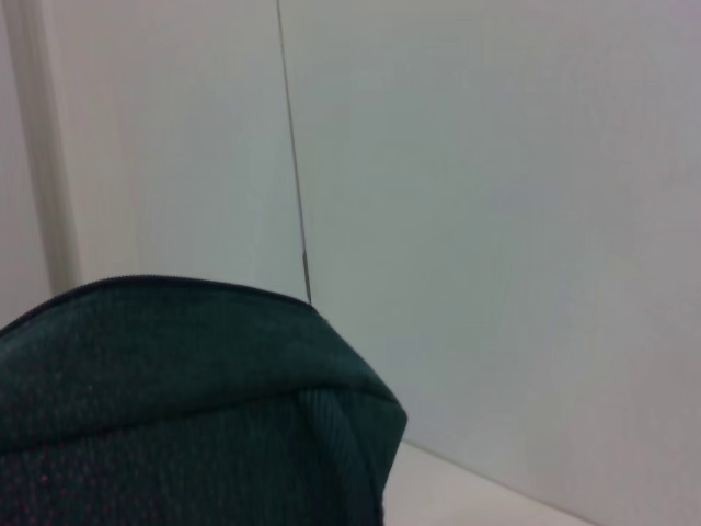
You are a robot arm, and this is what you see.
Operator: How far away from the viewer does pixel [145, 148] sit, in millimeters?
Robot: Depth: 801 mm.
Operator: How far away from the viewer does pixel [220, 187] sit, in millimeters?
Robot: Depth: 656 mm.
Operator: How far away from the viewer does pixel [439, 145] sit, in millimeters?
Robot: Depth: 419 mm.
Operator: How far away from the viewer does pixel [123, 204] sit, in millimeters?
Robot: Depth: 913 mm.
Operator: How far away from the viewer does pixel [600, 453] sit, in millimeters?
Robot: Depth: 389 mm.
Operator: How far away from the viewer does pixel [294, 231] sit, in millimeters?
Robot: Depth: 565 mm.
